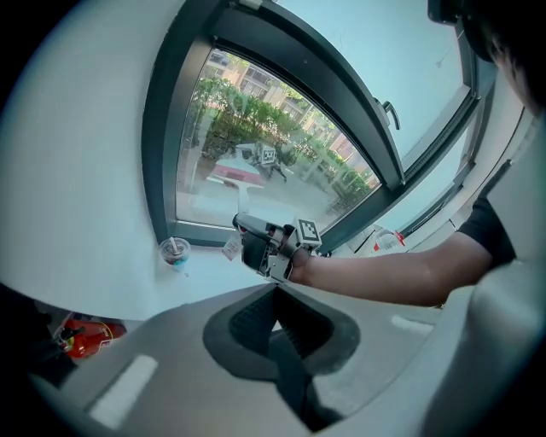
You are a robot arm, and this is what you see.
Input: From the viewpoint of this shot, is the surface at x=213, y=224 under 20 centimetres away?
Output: No
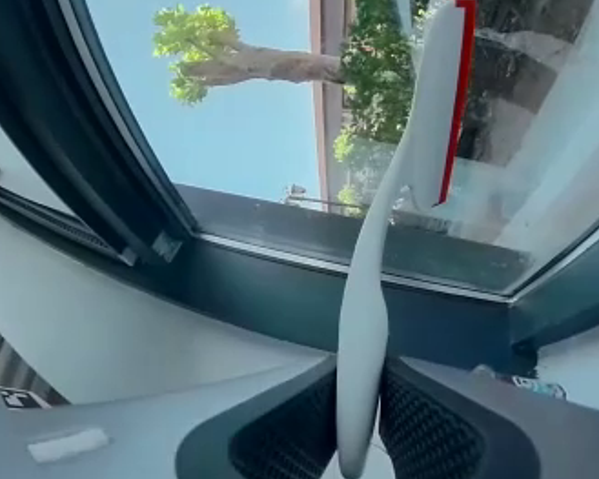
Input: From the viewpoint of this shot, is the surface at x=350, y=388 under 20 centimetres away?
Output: Yes
